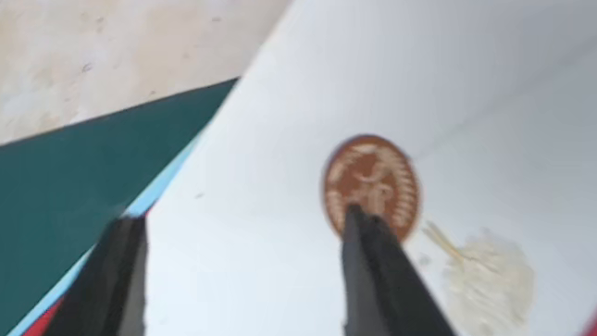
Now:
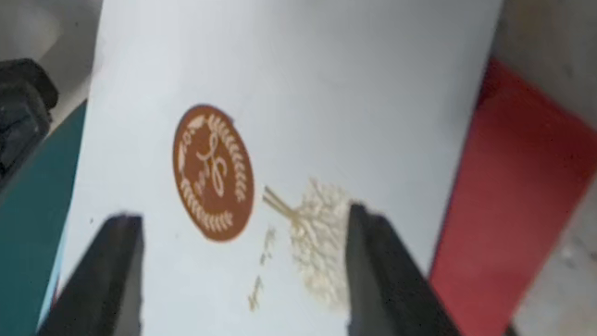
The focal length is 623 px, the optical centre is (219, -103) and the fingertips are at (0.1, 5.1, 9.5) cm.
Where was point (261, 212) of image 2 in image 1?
[418, 240]
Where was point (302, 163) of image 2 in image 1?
[476, 214]
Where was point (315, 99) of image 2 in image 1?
[509, 171]
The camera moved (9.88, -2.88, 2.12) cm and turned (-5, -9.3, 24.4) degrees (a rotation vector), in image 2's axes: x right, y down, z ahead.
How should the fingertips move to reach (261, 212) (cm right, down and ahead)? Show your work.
In image 1: (418, 240)
Lens distortion: small
With the camera's turn undone = (418, 240) rotated by (5, 9.3, -24.4) degrees = (646, 62)
Shift in x = 646 − 261 = 385 px
Pixels from centre = 646 − 219 = 427 px
Depth = (focal length × move right − pixels from centre × move ahead) / shift = (623 × 9.88 − 427 × 2.12) / 385 = (6155.24 − 905.24) / 385 = 5250 / 385 = 13.6 cm
Right of the camera ≈ 0.9 cm
Down from the camera ≈ 6.5 cm
Offset = (right, down, depth) − fingertips = (0.9, 6.5, 13.6) − (0.1, 5.1, 9.5) = (0.8, 1.4, 4.1) cm
Between the fingers? no
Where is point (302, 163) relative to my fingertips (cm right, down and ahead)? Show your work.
In image 1: (476, 214)
Lens distortion: small
With the camera's turn undone = (476, 214) rotated by (5, 9.3, -24.4) degrees = (699, 15)
Shift in x = 699 − 302 = 397 px
Pixels from centre = 699 − 219 = 480 px
Depth = (focal length × move right − pixels from centre × move ahead) / shift = (623 × 9.88 − 480 × 2.12) / 397 = (6155.24 − 1017.6) / 397 = 5137.64 / 397 = 12.9 cm
Right of the camera ≈ 1.7 cm
Down from the camera ≈ 5.2 cm
Offset = (right, down, depth) − fingertips = (1.7, 5.2, 12.9) − (0.1, 5.1, 9.5) = (1.6, 0.1, 3.4) cm
Between the fingers? no
